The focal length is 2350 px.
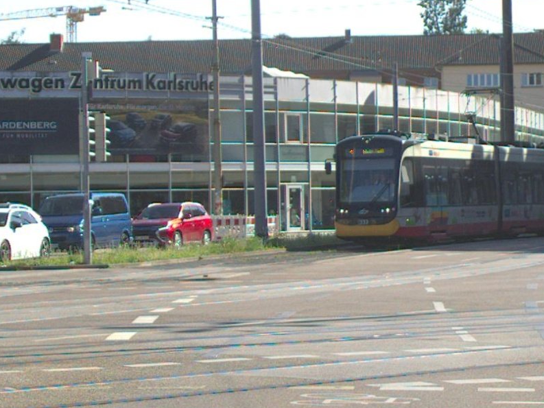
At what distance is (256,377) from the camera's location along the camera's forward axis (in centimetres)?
1932

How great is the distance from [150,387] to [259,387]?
2.82 ft

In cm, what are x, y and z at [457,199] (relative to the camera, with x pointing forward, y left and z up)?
(7347, -579, 13)

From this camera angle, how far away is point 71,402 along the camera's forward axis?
1709 cm

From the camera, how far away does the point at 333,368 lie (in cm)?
2033

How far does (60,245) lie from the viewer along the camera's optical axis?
58.6 m

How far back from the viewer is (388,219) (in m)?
70.6

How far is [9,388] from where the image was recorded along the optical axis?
60.8ft

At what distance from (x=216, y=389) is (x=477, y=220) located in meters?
58.4

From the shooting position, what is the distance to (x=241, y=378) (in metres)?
19.3

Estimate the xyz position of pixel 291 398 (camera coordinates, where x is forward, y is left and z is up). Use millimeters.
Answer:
(17346, -144, -1422)

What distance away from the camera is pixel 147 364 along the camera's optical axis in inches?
829

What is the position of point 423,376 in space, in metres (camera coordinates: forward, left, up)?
(19.12, -1.24, -1.39)

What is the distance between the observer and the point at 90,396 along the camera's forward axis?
17535mm
